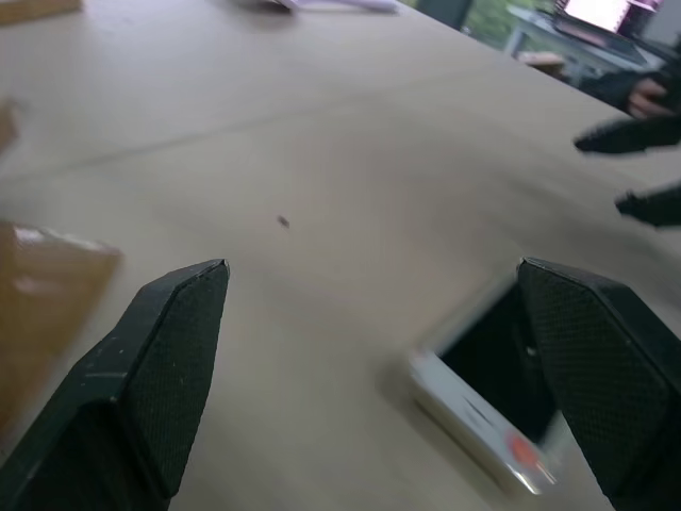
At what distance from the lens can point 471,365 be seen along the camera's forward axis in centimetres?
17.0

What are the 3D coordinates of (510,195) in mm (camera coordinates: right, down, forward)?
(119, -43, 294)

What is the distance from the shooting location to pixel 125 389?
5.6 centimetres

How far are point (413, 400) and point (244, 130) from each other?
0.193 metres

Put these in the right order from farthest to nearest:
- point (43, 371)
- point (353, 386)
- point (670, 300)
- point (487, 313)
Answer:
point (670, 300)
point (487, 313)
point (353, 386)
point (43, 371)

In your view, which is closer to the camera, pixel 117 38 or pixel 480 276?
pixel 480 276

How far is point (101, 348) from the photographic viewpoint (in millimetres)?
61

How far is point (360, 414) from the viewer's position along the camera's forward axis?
145mm

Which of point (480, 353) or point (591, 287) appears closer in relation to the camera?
point (591, 287)

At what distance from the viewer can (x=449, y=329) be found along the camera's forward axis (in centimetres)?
18.3

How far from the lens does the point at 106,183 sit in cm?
19.3

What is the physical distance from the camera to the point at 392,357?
16.6 cm

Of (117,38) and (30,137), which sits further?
(117,38)

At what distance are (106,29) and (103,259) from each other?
27.0 cm

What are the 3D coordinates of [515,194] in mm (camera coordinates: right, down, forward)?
(124, -45, 297)

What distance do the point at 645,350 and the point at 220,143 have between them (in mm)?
231

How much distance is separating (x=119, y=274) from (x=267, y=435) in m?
0.083

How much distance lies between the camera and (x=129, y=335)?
0.208ft

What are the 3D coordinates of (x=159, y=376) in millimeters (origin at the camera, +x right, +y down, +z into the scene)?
(-28, 19, 65)

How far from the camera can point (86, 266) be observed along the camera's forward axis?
0.150 metres

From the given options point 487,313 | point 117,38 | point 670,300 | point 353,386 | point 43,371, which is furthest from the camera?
point 117,38

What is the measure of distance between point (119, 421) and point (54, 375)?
89 millimetres

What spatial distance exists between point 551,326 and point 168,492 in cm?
7.8
